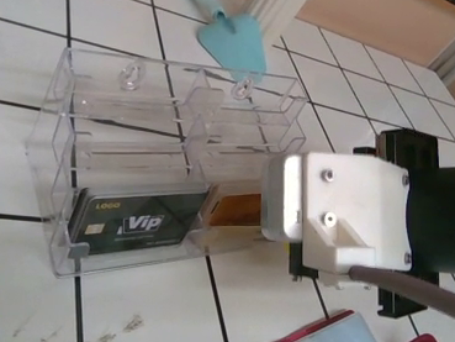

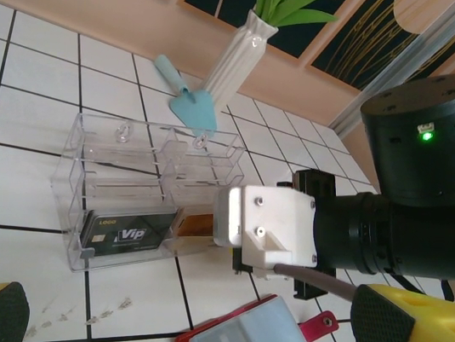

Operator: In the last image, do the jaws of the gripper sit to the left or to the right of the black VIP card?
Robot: Right
